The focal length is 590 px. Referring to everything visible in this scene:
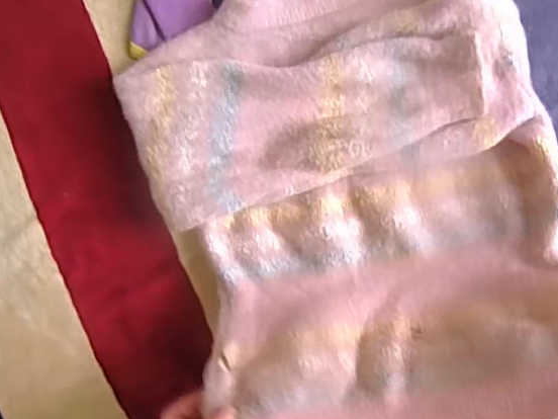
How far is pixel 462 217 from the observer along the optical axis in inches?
21.84

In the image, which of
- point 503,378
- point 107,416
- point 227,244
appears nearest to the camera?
point 503,378

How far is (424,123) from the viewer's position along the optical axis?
51.8cm

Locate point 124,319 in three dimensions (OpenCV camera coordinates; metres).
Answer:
(-0.156, 0.112, 0.611)

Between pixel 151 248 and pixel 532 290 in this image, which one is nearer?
pixel 532 290

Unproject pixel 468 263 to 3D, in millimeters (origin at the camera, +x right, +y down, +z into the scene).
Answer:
(179, 51, 547)

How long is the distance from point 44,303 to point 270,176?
0.917ft

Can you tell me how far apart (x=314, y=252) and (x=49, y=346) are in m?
0.299

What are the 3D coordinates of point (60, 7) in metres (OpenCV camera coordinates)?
(-0.207, -0.192, 0.574)

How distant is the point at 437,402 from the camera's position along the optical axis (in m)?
0.486

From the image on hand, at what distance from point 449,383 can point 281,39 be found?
339 mm

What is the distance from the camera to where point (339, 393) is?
0.496 m

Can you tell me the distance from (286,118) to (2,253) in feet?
1.049

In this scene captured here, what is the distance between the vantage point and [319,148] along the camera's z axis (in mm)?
527

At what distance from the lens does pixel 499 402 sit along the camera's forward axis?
0.461 meters

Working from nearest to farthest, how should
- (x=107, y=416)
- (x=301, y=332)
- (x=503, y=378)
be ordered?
(x=503, y=378) → (x=301, y=332) → (x=107, y=416)

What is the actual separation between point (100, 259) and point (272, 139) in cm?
21.7

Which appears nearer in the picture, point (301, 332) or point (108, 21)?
point (301, 332)

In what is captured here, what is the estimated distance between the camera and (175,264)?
608mm

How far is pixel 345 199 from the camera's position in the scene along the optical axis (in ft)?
1.883

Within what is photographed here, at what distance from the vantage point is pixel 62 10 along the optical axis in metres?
0.574

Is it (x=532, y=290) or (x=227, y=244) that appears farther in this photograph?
(x=227, y=244)

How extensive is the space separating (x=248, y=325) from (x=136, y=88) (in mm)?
242
